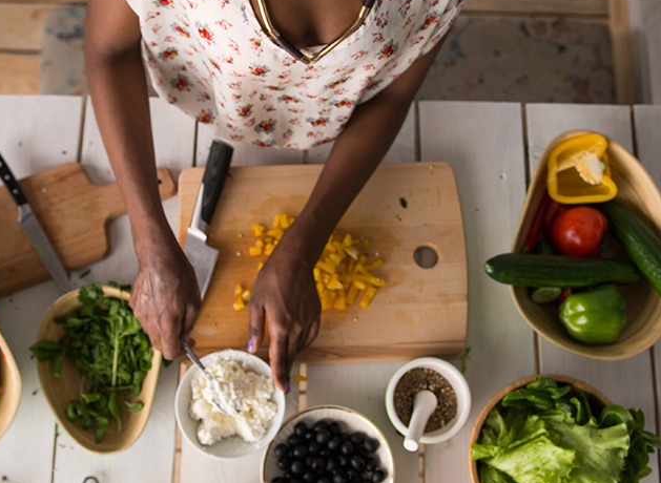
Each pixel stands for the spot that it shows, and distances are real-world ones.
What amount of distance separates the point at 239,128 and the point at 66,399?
0.60m

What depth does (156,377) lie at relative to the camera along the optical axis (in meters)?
1.29

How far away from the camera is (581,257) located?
54.4 inches

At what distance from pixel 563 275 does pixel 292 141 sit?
565 millimetres

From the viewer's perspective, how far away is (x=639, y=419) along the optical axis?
1285 mm

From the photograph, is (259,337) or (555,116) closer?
(259,337)

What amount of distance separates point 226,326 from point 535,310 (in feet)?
1.85

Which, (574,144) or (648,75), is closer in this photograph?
(574,144)

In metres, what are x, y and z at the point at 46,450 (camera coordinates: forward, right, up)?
(1.34, -0.53, -0.39)

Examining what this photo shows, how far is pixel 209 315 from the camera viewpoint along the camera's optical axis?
1.35m

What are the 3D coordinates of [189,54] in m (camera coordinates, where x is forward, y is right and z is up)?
(1.27, -0.25, 0.33)

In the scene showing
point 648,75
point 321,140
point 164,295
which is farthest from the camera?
point 648,75

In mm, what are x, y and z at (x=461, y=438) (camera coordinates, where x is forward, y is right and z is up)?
(1422, 244, -371)

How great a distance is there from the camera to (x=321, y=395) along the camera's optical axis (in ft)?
4.64

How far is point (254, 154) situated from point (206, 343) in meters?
0.42

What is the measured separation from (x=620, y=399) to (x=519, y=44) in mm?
1216

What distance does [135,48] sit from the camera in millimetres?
1279

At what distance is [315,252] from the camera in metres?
1.30

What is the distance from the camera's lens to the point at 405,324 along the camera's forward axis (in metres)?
1.39

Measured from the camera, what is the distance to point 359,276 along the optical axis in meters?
1.37

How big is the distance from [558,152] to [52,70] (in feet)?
4.56

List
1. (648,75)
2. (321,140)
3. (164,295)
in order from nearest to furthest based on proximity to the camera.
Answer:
(164,295), (321,140), (648,75)
